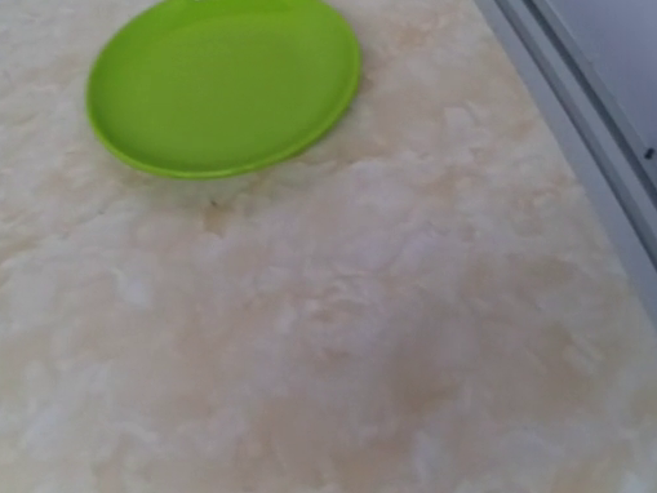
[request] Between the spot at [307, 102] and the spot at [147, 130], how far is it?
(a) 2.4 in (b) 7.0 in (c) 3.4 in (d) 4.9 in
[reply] c
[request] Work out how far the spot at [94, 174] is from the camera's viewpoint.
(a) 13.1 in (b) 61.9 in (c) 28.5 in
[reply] a
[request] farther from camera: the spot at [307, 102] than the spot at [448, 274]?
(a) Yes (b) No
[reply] a
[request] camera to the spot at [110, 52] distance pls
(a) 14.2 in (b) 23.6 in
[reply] a
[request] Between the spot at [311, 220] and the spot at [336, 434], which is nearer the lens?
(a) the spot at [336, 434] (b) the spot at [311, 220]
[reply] a
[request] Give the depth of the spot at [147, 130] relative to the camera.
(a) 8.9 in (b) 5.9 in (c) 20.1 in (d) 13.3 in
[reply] d
